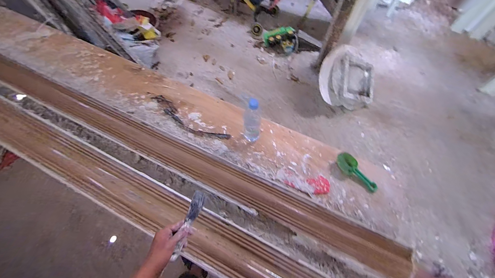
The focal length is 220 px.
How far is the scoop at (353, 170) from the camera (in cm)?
82.3
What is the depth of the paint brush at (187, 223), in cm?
55.6
